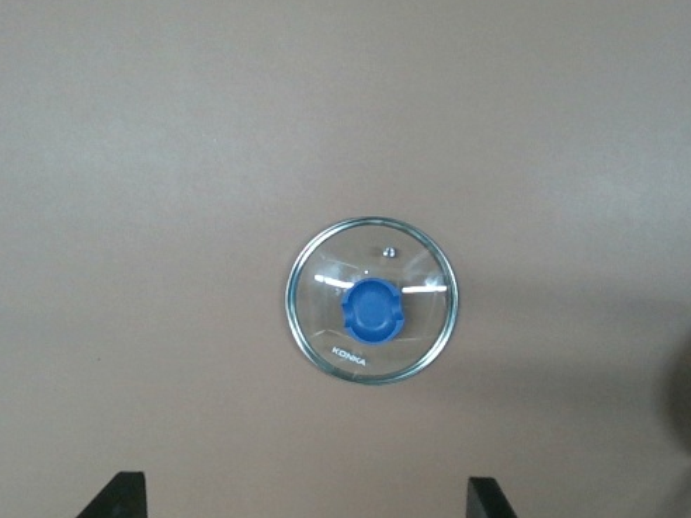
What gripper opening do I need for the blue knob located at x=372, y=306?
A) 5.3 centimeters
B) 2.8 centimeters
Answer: A
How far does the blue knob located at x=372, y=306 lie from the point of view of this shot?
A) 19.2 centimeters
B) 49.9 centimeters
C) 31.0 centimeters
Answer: B
